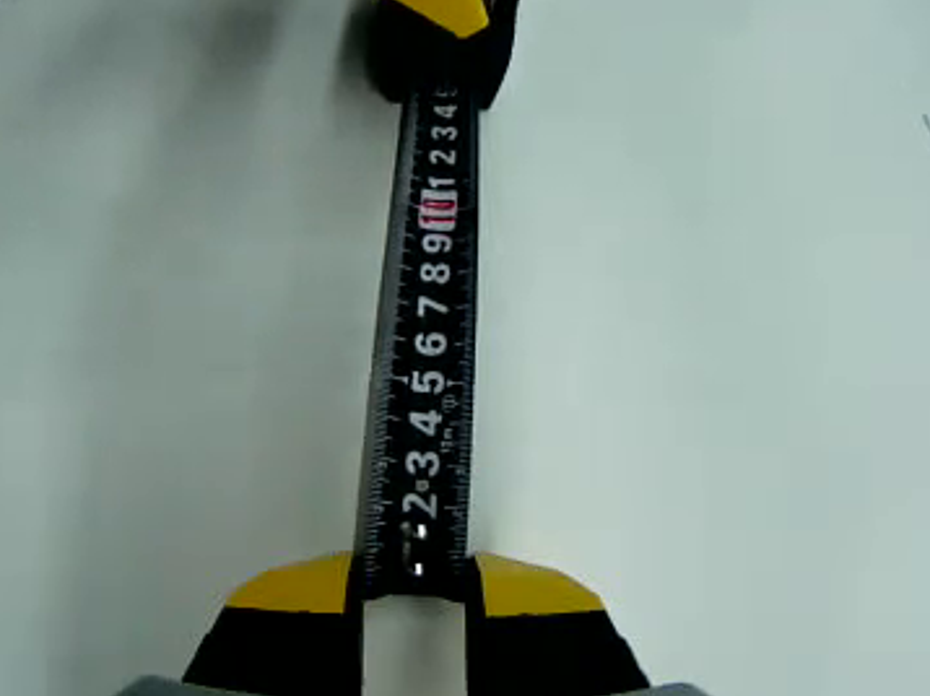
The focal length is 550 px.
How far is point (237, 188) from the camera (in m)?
0.168
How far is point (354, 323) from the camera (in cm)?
15.1
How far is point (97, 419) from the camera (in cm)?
13.8
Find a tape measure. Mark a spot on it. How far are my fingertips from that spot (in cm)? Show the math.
Where the fingertips would meet: at (438, 550), depth: about 12.5 cm
Tape measure: at (416, 476), depth: about 11.6 cm
Forward = object depth - fingertip depth = 11.6 - 12.5 = -0.9 cm
Right of the fingertips: about -0.5 cm
Down from the fingertips: about -2.3 cm
Total distance = sqrt(forward^2 + right^2 + down^2) = sqrt((-0.9)^2 + (-0.5)^2 + (-2.3)^2) = 2.5 cm
